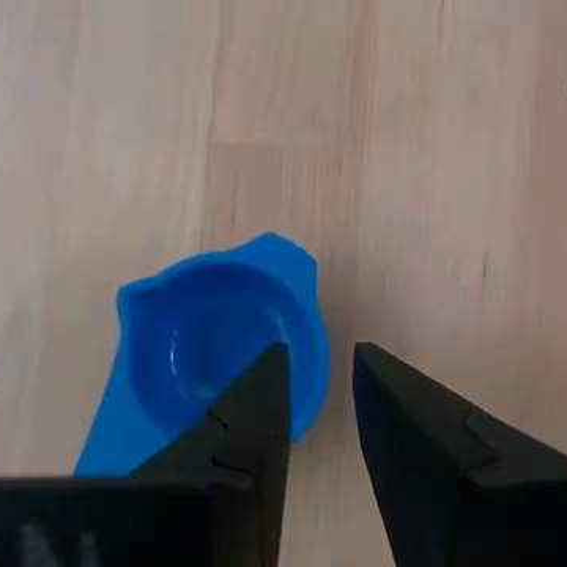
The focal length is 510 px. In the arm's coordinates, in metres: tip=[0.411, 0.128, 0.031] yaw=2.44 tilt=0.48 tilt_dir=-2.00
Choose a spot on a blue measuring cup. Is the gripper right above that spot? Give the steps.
Blue measuring cup: pixel (202, 363)
Where the gripper would land: (333, 364)
Offset right in the image ≈ -0.038 m
Offset up in the image ≈ 0.000 m
Image right, in the arm's axes = (cos(yaw), sin(yaw)) = (cos(2.44), sin(2.44)) = (-0.764, 0.645)
Image up, in the arm's axes = (-sin(yaw), cos(yaw)) = (-0.645, -0.764)
Move = offset right × image right + offset up × image up = -0.038 × (-0.764, 0.645) + 0.000 × (-0.645, -0.764) = (0.029, -0.025) m
Goal = tip + move = (0.411, 0.128) + (0.029, -0.025) = (0.440, 0.103) m
Distance to move = √(0.029² + (-0.025)²) = 0.038 m
Lined up (within 0.02 m)? 0.038 ≥ 0.02, so no
